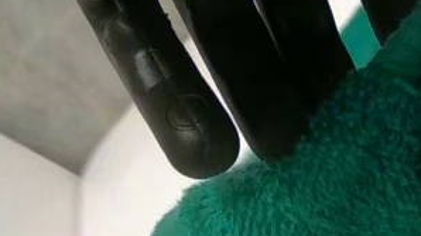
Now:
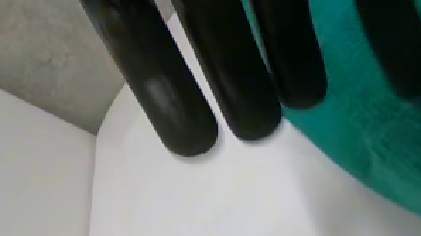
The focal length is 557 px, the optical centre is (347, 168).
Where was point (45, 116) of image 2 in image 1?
[36, 157]
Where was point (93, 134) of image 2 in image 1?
[78, 176]
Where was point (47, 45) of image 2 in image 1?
[43, 95]
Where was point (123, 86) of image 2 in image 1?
[108, 133]
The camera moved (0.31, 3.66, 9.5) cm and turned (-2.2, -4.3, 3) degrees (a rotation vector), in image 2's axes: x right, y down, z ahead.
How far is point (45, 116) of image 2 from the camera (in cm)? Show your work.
In image 1: (36, 157)
Lens distortion: small
With the camera's turn undone = (36, 157) rotated by (2.2, 4.3, -3) degrees = (88, 151)
Parallax in x = 88 - 45 = 43 px
Pixels from centre = 88 - 347 = -259 px
Depth = (focal length * move right - pixels from centre * move ahead) / parallax = (557 * 0.31 - (-259) * 9.5) / 43 = (172.67 - (-2460.5)) / 43 = 2633.17 / 43 = 61.2 cm
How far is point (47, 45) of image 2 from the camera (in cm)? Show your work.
In image 1: (43, 95)
Lens distortion: small
With the camera's turn undone = (43, 95) rotated by (2.2, 4.3, -3) degrees = (90, 91)
Parallax in y = 91 - 45 = 46 px
Pixels from centre = 91 - 168 = -77 px
Depth = (focal length * move down - pixels from centre * move ahead) / parallax = (557 * 3.66 - (-77) * 9.5) / 46 = (2038.62 - (-731.5)) / 46 = 2770.12 / 46 = 60.2 cm
